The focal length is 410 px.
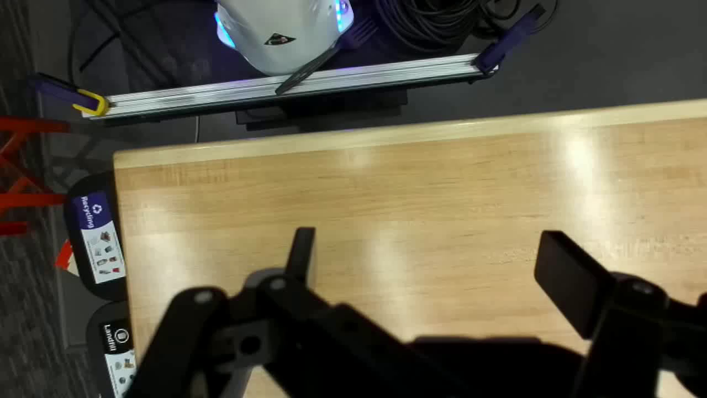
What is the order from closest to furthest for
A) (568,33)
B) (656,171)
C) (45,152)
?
(656,171) < (568,33) < (45,152)

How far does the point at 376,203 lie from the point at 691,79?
1619mm

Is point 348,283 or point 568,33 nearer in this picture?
point 348,283

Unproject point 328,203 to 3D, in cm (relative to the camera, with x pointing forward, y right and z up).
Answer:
(48.5, -3.1, -0.5)

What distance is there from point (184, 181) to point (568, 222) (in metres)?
0.460

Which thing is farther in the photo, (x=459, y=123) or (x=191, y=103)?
(x=191, y=103)

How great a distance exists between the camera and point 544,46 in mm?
1481

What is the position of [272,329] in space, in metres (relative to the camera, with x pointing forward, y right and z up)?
(0.111, -0.022, -0.036)

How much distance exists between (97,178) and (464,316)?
1.017m

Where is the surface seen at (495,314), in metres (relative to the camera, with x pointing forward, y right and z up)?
(0.471, 0.164, -0.134)

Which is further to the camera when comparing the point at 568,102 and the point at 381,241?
the point at 568,102

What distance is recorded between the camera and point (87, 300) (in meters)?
1.738

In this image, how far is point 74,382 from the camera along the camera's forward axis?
5.747 feet

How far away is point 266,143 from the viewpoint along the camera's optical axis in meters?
0.489

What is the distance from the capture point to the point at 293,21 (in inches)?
19.41

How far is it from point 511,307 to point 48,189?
1.877m

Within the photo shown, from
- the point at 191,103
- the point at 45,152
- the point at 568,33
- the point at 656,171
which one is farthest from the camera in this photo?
the point at 45,152

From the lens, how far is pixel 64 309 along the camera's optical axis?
1.740 meters

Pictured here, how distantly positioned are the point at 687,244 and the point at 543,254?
1.442 ft

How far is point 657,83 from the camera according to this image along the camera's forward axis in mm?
1477

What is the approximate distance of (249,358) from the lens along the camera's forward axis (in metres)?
0.114

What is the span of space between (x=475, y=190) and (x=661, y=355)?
0.402 metres

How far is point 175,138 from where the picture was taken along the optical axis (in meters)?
1.658
